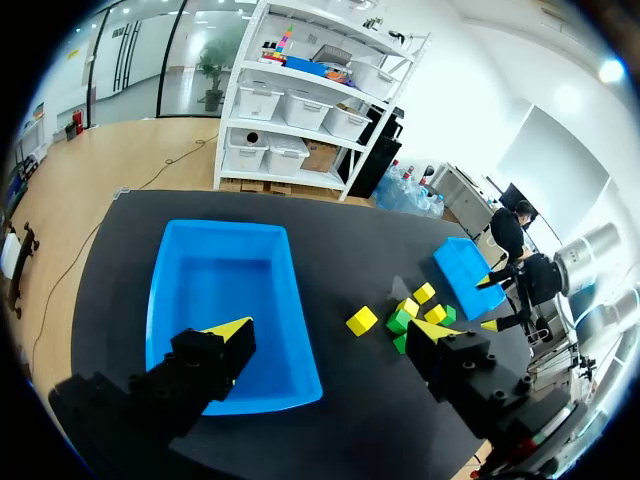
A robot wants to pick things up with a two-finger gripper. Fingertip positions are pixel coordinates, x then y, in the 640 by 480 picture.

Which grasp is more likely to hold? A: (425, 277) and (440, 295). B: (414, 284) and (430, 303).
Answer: B

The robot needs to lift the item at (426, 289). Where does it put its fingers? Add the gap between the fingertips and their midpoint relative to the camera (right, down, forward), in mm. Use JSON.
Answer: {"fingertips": [[413, 285], [428, 306]], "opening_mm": 58, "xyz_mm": [195, 108, 410]}

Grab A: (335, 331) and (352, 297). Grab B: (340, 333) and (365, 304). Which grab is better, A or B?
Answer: B

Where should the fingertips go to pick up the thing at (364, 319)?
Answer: [[348, 308], [370, 336]]

